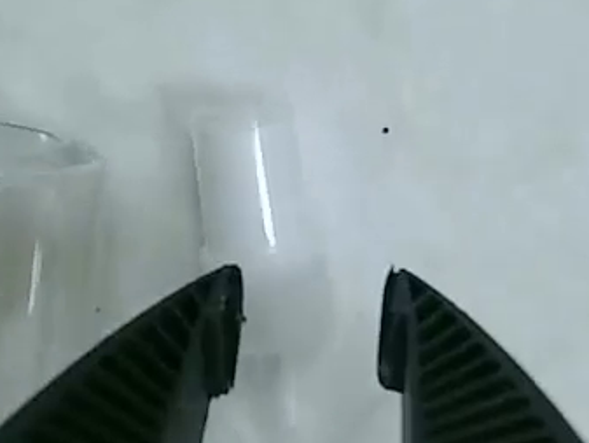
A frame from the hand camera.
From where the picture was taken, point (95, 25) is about 15.6 centimeters away.
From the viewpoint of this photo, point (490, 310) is 15.8 centimeters away.
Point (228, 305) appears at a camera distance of 13.0 centimeters.
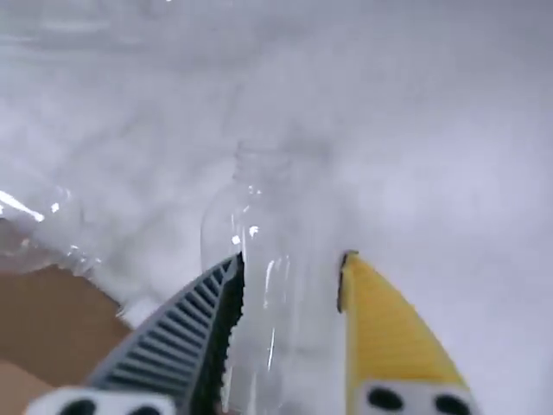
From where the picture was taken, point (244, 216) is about 17.6 centimeters away.
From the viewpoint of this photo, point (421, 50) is 14.5 centimeters away.
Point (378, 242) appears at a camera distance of 17.8 centimeters.
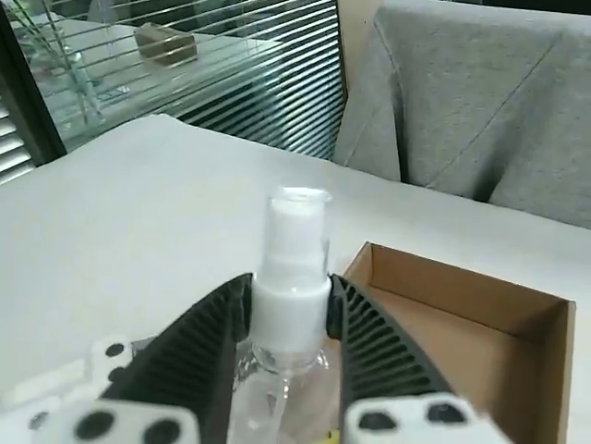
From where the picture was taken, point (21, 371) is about 33.6 centimeters away.
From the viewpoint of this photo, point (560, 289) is 35.9 centimeters away.
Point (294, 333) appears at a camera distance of 13.0 centimeters.
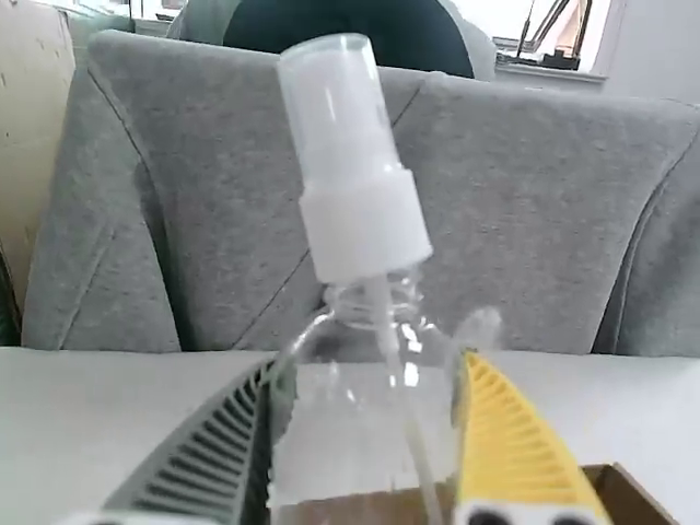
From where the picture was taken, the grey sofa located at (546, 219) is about 32.2 centimeters away.
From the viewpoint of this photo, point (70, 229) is 29.6 centimeters away.
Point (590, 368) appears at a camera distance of 38.0 centimeters.
